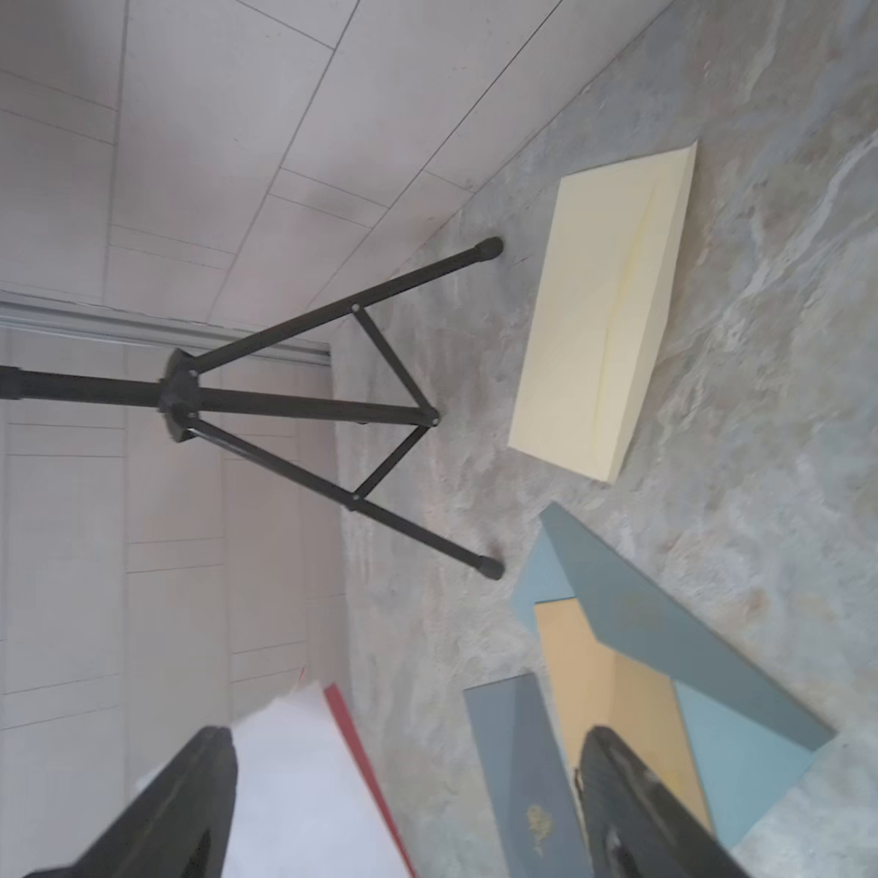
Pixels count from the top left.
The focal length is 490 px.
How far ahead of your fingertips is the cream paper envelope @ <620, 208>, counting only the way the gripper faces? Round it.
Something like 14in.

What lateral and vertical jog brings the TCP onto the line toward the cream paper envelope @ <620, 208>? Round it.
Approximately 7in right and 3in up.

